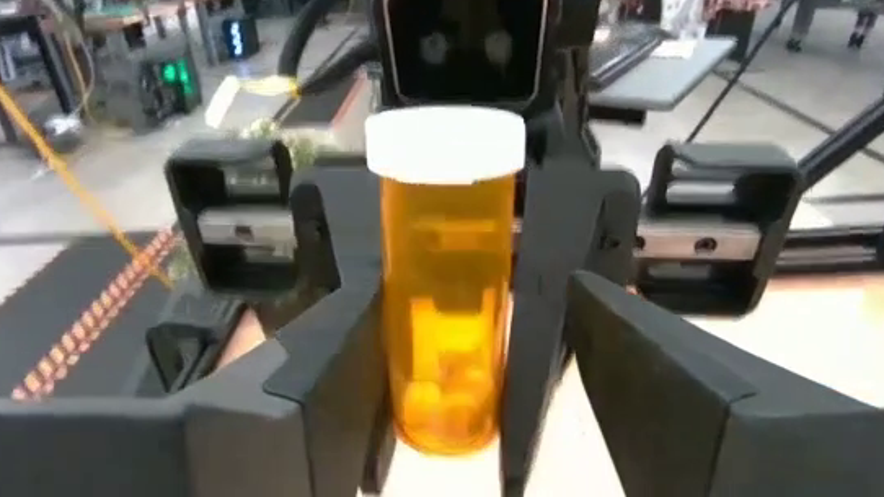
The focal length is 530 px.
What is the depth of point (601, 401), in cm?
9.0
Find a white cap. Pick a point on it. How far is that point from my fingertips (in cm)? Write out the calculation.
Where the fingertips would meet: at (472, 301), depth ≈ 11.0 cm
White cap: at (436, 145), depth ≈ 7.9 cm
Forward = object depth - fingertip depth = 7.9 - 11.0 = -3.1 cm
Right of the fingertips ≈ -0.8 cm
Down from the fingertips ≈ -2.9 cm
Total distance = sqrt(forward^2 + right^2 + down^2) = sqrt((-3.1)^2 + (-0.8)^2 + (-2.9)^2) = 4.3 cm
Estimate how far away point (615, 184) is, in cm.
13.1
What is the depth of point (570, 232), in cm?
12.8
